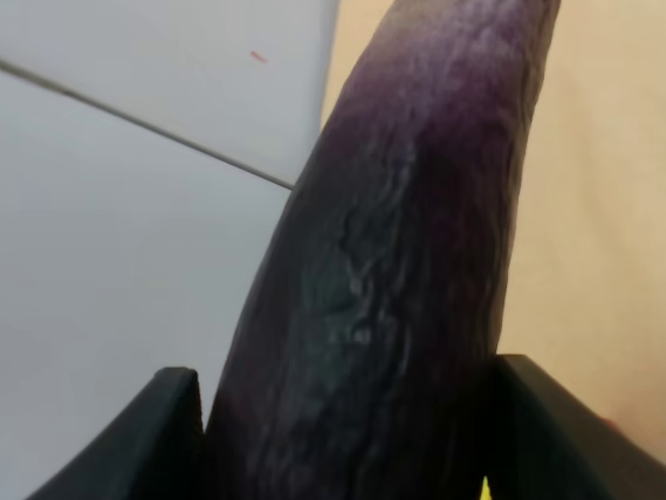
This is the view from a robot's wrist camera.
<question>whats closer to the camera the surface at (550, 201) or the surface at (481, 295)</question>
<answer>surface at (481, 295)</answer>
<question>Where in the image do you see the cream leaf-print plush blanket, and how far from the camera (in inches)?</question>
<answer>can't see any cream leaf-print plush blanket</answer>
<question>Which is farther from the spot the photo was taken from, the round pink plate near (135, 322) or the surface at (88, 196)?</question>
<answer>not in view</answer>
